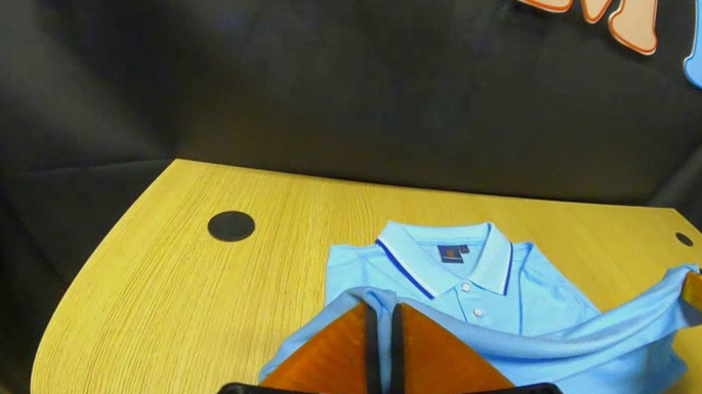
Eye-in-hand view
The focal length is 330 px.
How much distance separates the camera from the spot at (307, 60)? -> Approximately 32.8 cm.
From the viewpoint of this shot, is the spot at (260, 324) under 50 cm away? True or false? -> True.
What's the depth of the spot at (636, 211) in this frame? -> Approximately 45.2 cm.
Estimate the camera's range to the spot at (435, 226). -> Approximately 35.7 cm.
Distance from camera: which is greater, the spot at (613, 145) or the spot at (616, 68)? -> The spot at (613, 145).
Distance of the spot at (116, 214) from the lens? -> Approximately 39.7 cm.
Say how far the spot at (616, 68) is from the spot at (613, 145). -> Approximately 14.8 cm.
